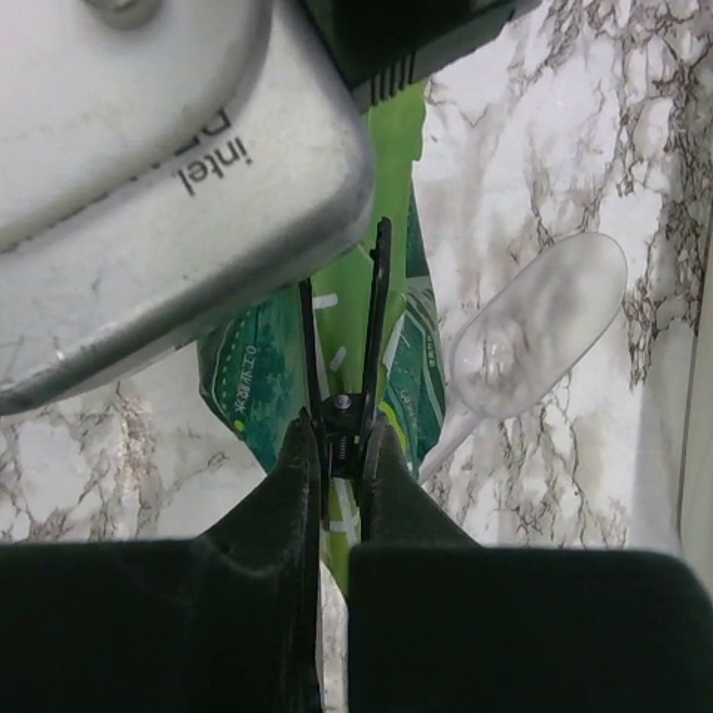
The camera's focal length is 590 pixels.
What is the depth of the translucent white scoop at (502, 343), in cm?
37.6
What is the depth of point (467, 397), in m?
0.360
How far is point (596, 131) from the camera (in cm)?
36.2
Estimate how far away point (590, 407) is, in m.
0.371
